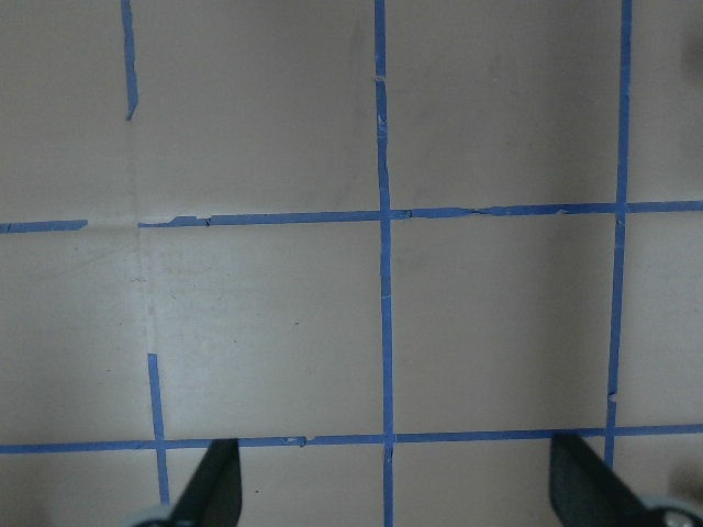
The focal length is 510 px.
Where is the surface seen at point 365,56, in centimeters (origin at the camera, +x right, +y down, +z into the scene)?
(1.1, -20.1, 49.5)

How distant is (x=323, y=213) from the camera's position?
517 mm

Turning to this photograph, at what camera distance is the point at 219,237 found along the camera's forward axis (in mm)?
521

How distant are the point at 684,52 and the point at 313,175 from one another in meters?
0.382

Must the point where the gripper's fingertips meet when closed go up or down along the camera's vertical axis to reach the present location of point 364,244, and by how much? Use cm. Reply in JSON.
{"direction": "up", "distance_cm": 7.7}

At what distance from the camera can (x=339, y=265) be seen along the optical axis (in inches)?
20.66

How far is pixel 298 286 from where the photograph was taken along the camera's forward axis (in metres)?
0.528

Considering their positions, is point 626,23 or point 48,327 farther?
point 48,327

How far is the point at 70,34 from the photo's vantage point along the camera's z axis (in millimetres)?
492

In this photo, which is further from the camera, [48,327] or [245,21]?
[48,327]

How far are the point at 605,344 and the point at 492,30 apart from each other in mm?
339

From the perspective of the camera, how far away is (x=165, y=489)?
0.560 metres

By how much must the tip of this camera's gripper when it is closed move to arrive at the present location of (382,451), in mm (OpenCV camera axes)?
(20, 147, 394)

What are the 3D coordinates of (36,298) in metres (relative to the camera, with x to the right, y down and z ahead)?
(-0.330, 0.036, 0.530)

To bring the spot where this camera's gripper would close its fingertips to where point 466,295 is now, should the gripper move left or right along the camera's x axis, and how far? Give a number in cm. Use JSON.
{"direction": "right", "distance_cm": 10.5}

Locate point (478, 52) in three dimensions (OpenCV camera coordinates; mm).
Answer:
(121, -205, 494)

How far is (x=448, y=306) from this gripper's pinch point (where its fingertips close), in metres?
0.381

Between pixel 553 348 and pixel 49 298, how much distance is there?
1.732ft

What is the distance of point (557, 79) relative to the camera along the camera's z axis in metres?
0.498

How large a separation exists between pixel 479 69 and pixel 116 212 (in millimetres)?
387

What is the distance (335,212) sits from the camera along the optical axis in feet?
1.696

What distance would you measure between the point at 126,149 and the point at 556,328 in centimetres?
47.4

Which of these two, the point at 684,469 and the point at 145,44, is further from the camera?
the point at 684,469

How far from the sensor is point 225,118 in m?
0.504

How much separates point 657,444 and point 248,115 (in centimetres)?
55.4
